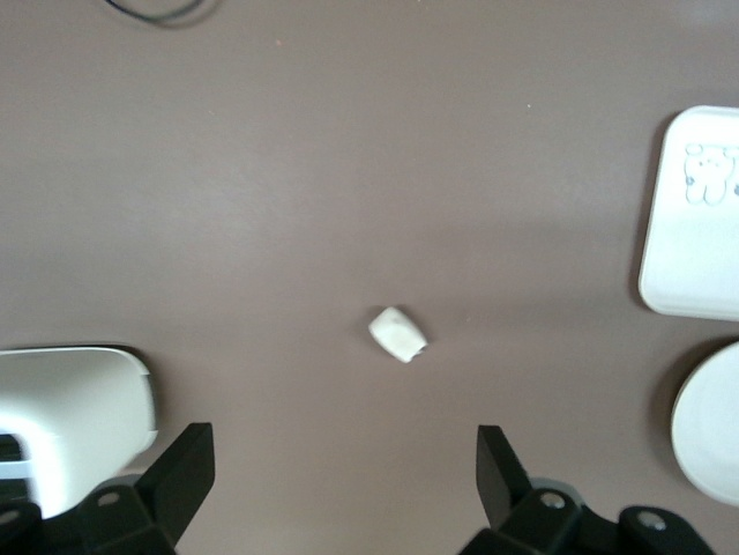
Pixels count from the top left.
> I'm wondering how far point (562,17) is from point (520,289). Give it in meters. Tell me briefly.
The 3D distance between point (520,289) and point (562,17) comes to 0.291 metres.
> Tell me the distance between the camera and point (213,396). Give it in meters. Tell me briefly.
Point (213,396) lies at roughly 0.535 metres from the camera.
> Determine whether point (183,443) is positioned at a distance of less than 0.06 metres from the camera.
No
